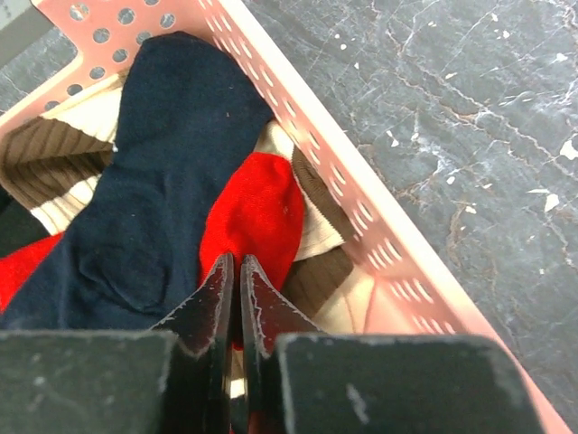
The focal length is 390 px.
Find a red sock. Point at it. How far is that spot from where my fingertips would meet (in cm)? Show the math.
Where the fingertips would meet: pixel (237, 262), depth ≈ 15.0 cm
Red sock: pixel (256, 214), depth ≈ 14.9 cm
Ahead = object depth - fingertip depth = 14.9 - 15.0 = -0.1 cm
Right of the fingertips ≈ 0.7 cm
Down from the fingertips ≈ -1.8 cm
Distance = √(ahead² + right² + down²) = √((-0.1)² + 0.7² + (-1.8)²) = 1.9 cm
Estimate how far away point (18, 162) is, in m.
0.19
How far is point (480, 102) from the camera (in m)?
0.19
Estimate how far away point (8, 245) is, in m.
0.20
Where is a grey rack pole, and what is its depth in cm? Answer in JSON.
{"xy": [16, 24], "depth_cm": 15.8}
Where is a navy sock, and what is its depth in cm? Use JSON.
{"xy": [115, 278], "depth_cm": 17.6}
